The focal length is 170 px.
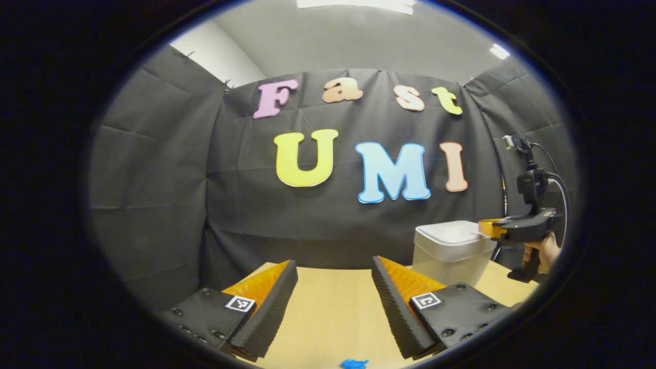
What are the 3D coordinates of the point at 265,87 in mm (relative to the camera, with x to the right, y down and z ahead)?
(-447, -828, 908)

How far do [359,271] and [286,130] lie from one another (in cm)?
93.4

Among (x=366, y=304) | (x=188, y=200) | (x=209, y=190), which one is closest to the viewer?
(x=366, y=304)

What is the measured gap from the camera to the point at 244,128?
881mm

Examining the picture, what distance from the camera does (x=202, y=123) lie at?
798mm

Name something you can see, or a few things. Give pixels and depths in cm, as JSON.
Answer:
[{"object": "counter", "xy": [333, 307], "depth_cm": 41.6}]

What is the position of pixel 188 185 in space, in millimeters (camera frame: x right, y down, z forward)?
(-834, -23, 723)

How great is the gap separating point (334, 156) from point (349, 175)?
138 mm

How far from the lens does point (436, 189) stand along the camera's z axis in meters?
0.761

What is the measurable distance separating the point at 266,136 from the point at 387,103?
2.498 feet

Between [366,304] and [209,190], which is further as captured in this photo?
[209,190]

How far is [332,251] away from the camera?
777mm

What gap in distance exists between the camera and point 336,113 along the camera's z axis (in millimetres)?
844

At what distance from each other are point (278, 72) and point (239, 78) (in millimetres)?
740

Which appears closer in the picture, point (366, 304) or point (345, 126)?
point (366, 304)

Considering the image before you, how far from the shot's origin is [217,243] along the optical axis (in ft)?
2.702

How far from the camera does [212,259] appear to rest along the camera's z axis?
2.678 ft

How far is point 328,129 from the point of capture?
83.2cm
